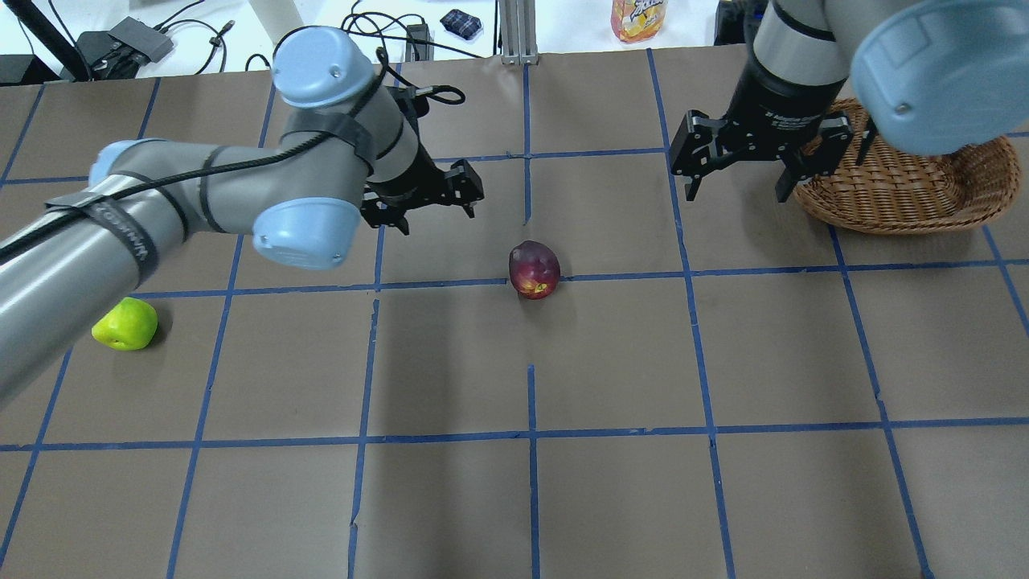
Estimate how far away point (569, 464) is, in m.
0.767
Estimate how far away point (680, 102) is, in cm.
100.9
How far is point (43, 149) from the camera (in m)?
1.049
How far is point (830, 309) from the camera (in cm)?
83.6
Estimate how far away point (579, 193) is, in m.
0.943
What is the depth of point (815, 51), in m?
0.384
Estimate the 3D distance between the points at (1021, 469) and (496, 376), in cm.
70.8
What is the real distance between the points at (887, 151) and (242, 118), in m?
1.135
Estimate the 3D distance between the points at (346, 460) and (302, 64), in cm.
54.0
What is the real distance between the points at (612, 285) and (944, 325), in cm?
48.6
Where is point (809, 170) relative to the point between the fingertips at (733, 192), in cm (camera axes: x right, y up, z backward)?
5.4, 1.3, 4.7
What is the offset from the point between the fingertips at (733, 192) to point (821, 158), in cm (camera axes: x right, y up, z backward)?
6.3, 2.4, 5.2
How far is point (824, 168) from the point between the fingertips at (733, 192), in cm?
8.6
